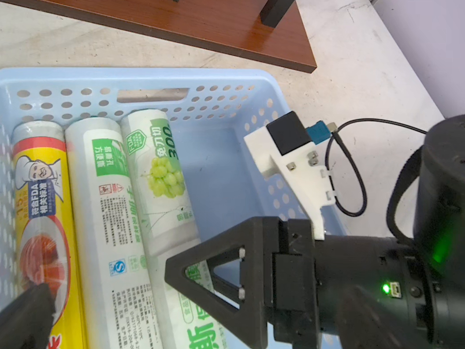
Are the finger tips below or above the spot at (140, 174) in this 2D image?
below
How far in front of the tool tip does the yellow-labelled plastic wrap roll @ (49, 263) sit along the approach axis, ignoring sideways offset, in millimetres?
84 millimetres
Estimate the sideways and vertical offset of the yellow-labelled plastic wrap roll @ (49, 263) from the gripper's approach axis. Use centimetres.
10.4 centimetres to the left / 7.8 centimetres down
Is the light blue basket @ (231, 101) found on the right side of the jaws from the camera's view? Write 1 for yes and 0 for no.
1
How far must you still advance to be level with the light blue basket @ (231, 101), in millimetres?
241 millimetres
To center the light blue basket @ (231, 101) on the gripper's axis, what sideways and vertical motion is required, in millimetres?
34 millimetres to the right / 26 millimetres down
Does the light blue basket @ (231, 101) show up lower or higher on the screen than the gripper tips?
higher
